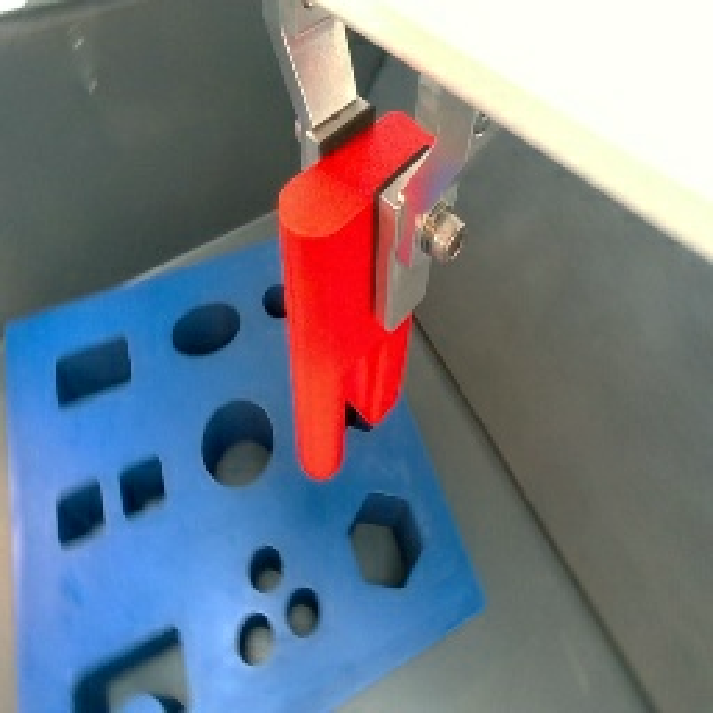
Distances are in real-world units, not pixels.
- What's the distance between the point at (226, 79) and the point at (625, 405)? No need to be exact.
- 33 cm.
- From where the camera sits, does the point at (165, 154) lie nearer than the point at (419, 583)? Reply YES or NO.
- NO.
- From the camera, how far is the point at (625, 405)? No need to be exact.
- 28 cm.
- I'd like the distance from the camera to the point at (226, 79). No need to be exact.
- 33 cm.
